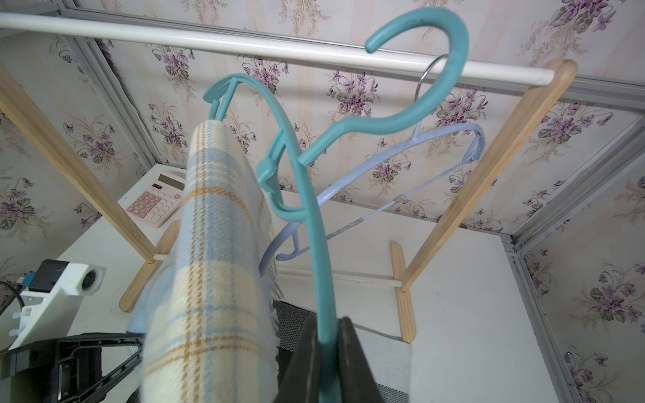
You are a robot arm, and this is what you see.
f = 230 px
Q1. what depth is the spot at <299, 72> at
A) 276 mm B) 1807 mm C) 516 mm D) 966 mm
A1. C)

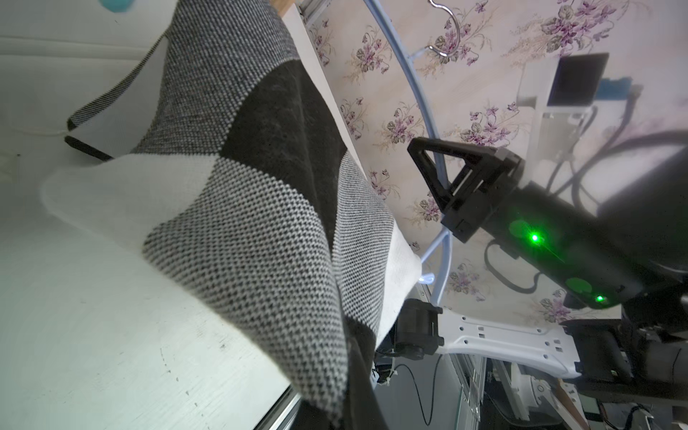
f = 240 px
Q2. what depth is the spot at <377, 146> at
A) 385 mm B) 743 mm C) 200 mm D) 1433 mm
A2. B)

